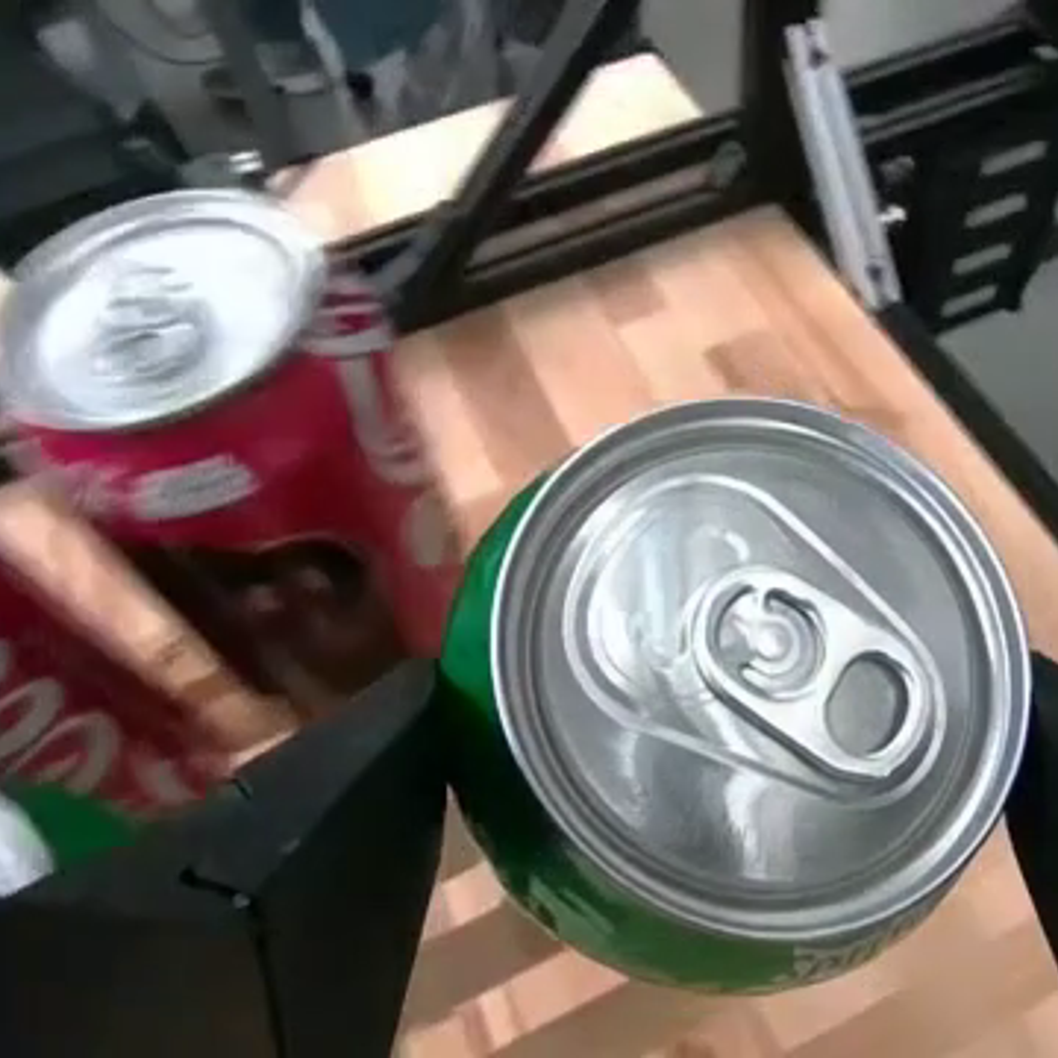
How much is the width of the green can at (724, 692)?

Something like 6.2 centimeters.

